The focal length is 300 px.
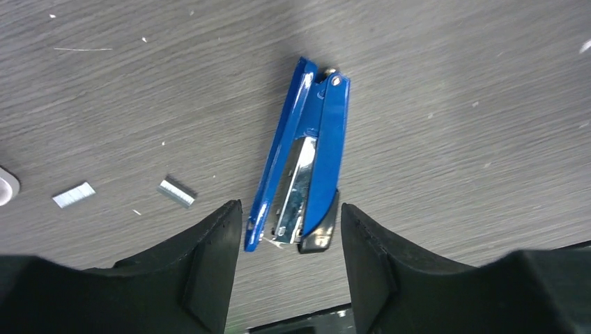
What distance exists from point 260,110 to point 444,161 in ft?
0.506

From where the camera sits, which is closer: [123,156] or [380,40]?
[380,40]

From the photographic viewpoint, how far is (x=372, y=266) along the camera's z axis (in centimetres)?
8.4

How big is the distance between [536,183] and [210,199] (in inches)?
11.03

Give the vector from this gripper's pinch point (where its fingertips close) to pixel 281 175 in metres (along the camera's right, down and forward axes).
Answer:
(-0.007, -0.013, 0.071)

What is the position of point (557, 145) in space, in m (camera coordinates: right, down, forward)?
(0.215, -0.020, 0.244)

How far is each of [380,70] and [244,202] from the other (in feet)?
0.485

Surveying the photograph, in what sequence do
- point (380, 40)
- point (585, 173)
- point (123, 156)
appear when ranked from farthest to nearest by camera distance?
point (585, 173), point (123, 156), point (380, 40)

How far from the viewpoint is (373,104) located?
223 mm

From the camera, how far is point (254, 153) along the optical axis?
0.235m

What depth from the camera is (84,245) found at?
10.47 inches

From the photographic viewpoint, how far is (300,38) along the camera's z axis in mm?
201

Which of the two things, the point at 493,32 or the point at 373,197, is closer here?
the point at 493,32

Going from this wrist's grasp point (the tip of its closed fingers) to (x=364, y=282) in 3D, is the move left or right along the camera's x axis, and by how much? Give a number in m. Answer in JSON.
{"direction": "right", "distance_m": 0.024}

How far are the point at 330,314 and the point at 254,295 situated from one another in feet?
0.275

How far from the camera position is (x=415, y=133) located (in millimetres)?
234

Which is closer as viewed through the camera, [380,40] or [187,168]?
[380,40]

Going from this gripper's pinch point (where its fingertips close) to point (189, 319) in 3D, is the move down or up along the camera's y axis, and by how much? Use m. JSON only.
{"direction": "down", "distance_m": 0.019}

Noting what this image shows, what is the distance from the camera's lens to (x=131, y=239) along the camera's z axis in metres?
0.265

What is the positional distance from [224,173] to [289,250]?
0.314ft

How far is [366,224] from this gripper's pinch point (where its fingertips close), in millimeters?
52

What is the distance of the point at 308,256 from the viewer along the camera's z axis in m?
0.283

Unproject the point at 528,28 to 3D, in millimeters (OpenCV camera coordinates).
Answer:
(160, -97, 204)

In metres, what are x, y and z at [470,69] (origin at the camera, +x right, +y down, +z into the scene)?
(0.126, -0.071, 0.215)

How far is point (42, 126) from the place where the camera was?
0.716 feet

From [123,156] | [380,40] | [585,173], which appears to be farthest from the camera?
[585,173]

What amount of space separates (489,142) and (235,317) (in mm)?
291
